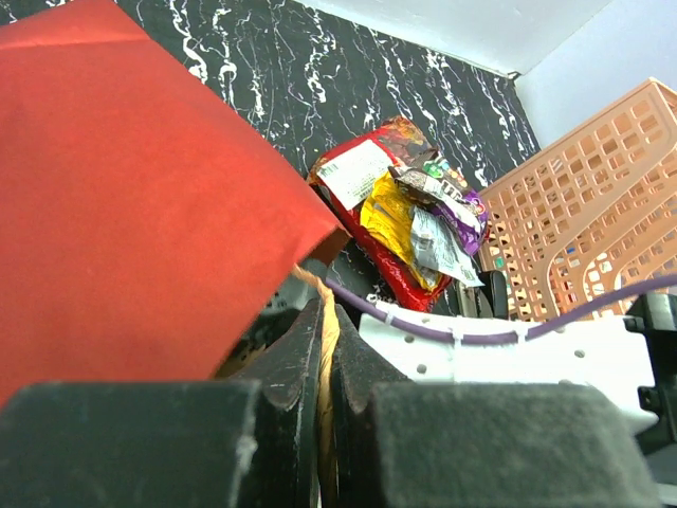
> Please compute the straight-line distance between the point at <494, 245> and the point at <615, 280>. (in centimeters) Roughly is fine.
18 cm
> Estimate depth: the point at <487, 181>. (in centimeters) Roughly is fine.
71 cm
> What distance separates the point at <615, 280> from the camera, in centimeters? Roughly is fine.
59 cm
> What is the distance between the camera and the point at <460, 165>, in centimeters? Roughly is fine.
69 cm
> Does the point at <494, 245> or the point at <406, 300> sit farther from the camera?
The point at <494, 245>
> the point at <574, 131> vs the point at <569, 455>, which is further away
The point at <574, 131>
